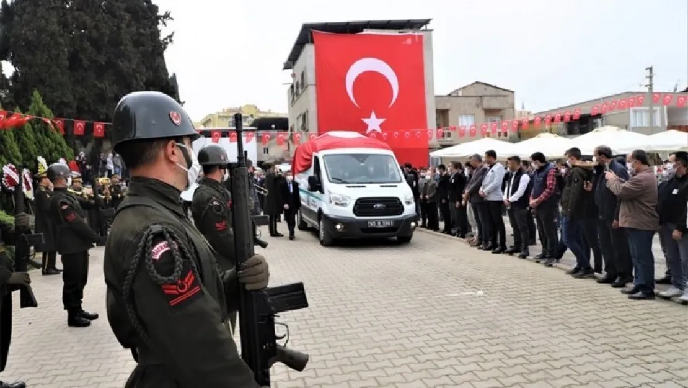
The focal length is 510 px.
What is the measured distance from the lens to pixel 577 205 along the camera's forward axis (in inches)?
313

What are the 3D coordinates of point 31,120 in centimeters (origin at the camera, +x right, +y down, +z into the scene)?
(-1090, -256, 1792)

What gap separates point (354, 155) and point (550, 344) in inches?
338

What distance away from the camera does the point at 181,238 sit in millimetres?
1801

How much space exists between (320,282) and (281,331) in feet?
8.42

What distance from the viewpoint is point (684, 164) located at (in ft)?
21.2

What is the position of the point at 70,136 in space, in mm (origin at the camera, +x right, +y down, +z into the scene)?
(-14771, -3111, 27688)

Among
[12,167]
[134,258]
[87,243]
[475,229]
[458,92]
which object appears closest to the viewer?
[134,258]

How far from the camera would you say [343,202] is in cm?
1178

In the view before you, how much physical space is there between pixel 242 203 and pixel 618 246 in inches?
271

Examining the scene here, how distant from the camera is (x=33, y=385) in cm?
455

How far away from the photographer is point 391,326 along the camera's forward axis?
5816mm

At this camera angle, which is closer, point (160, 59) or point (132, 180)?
point (132, 180)

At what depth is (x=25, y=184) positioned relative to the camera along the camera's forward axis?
32.8 feet

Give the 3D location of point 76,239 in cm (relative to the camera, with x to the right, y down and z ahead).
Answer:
(-333, 56, 639)

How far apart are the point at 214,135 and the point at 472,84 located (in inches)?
1396

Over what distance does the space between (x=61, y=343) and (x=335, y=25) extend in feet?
108

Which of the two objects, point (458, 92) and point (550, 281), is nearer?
point (550, 281)

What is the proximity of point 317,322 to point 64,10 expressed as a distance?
2966 cm

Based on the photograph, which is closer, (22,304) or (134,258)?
(134,258)

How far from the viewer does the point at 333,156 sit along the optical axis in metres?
13.1

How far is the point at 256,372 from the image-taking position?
2045mm

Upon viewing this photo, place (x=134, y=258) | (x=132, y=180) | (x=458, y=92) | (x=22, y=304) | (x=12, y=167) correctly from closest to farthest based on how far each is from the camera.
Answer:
1. (x=134, y=258)
2. (x=132, y=180)
3. (x=22, y=304)
4. (x=12, y=167)
5. (x=458, y=92)
